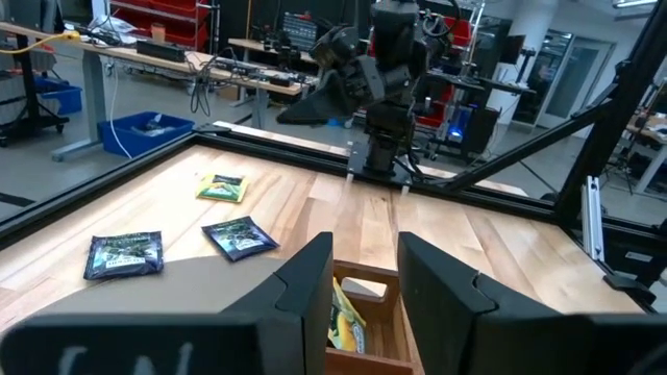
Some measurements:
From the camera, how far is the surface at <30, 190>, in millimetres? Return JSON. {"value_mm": 1837}
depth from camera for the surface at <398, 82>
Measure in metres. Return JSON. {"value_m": 0.488}
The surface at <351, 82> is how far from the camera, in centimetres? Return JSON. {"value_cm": 41.7}
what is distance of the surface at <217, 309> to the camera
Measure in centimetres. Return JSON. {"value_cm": 30.2}
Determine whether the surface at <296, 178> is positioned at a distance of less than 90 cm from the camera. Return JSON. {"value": true}
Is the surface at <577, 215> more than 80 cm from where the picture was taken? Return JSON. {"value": false}
